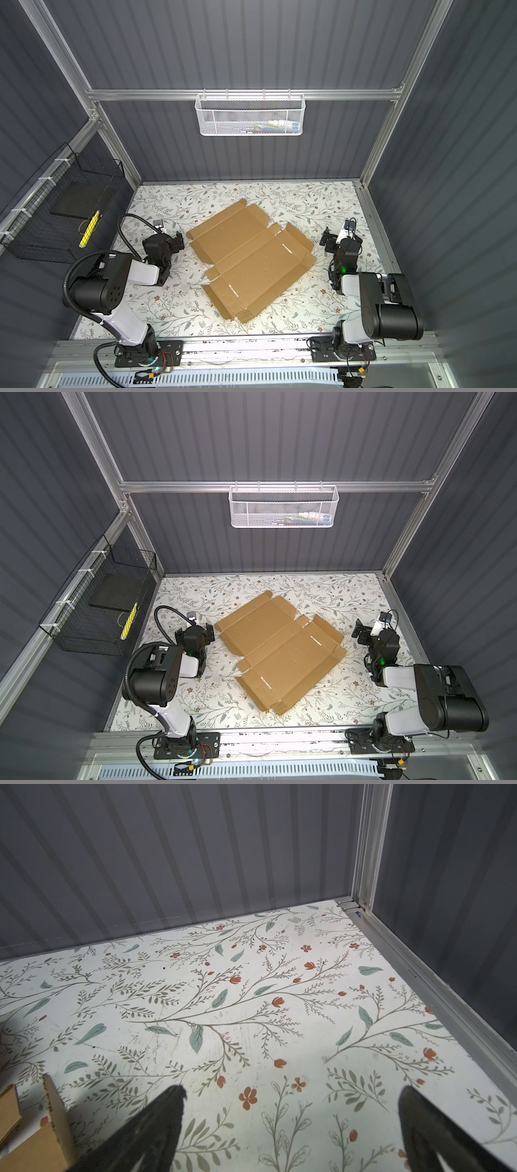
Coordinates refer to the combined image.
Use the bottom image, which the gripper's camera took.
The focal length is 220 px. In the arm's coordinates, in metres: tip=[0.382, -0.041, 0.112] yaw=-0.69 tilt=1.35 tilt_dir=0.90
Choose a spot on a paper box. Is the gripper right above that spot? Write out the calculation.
Paper box: pixel (55, 1122)
Where the gripper would land: (296, 1161)
Offset right in the image ≈ -0.173 m
Offset up in the image ≈ 0.016 m
Image right, in the arm's axes = (cos(yaw), sin(yaw)) = (cos(-0.69), sin(-0.69)) = (0.771, -0.637)
Image up, in the arm's axes = (-sin(yaw), cos(yaw)) = (0.637, 0.771)
Move = offset right × image right + offset up × image up = -0.173 × (0.771, -0.637) + 0.016 × (0.637, 0.771) = (-0.123, 0.123) m
New position = tip + move = (0.382, -0.041) + (-0.123, 0.123) = (0.259, 0.082) m
Length of the move = √((-0.123)² + 0.123²) = 0.174 m
Lined up (within 0.02 m)? 0.174 ≥ 0.02, so no
